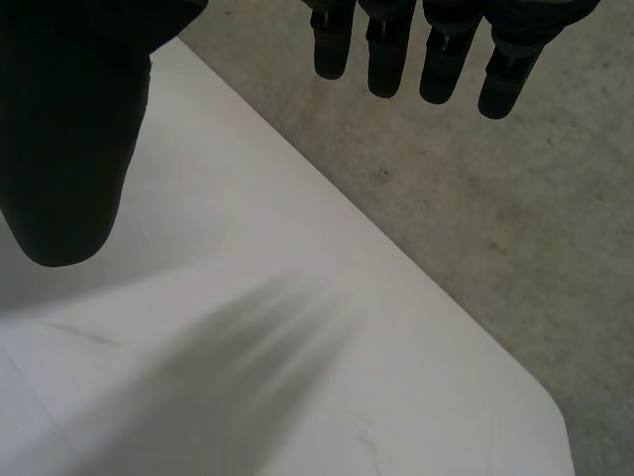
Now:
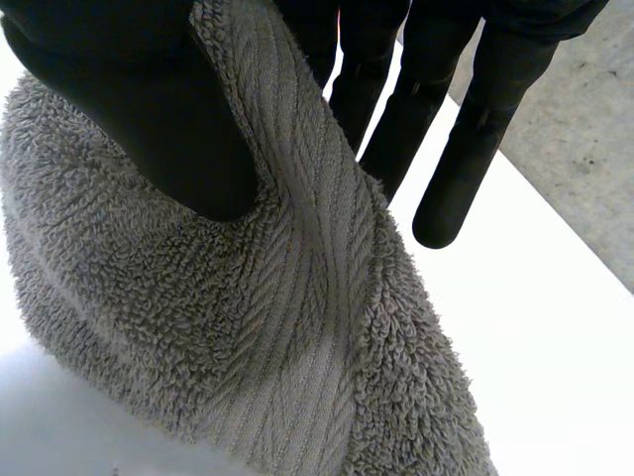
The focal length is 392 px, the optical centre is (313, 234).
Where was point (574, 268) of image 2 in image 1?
[372, 265]
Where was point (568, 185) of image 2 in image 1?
[373, 194]
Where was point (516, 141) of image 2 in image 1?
[328, 158]
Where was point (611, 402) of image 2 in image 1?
[375, 375]
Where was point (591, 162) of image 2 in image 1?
[386, 172]
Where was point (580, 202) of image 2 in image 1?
[383, 208]
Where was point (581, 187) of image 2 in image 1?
[382, 195]
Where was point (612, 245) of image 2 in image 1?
[412, 241]
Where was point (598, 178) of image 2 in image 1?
[393, 185]
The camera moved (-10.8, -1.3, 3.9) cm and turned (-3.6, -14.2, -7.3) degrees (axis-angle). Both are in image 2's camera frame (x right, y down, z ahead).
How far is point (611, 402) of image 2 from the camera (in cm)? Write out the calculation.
Match in image 1: (375, 375)
Lens distortion: small
Corrected for the turn = (375, 375) rotated by (3.6, 14.2, 7.3) degrees = (460, 369)
Parallax in x = 460 − 611 = -151 px
Pixels from centre = 460 − 313 = 147 px
Depth = (focal length × move right − pixels from centre × move ahead) / parallax = (392 × (-10.8) − 147 × 3.9) / (-151) = (-4233.6 − 573.3) / (-151) = -4806.9 / (-151) = 31.8 cm
